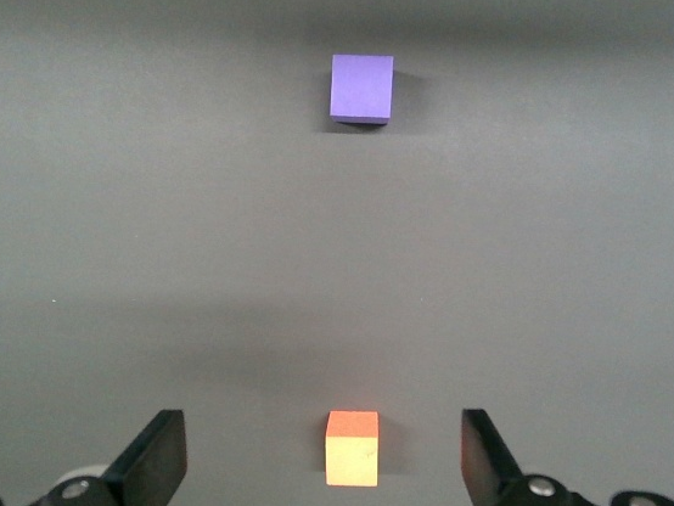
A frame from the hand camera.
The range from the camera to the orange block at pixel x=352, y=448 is 54.2 cm.
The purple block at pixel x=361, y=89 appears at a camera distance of 47.5 cm.
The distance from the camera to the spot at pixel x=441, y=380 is 57.5 cm.
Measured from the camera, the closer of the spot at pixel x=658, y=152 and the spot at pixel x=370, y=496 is the spot at pixel x=658, y=152.
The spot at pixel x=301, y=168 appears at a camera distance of 55.0 cm.
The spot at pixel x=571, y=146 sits 52.1 cm from the camera.
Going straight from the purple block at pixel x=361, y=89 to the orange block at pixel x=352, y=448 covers 39.7 cm.
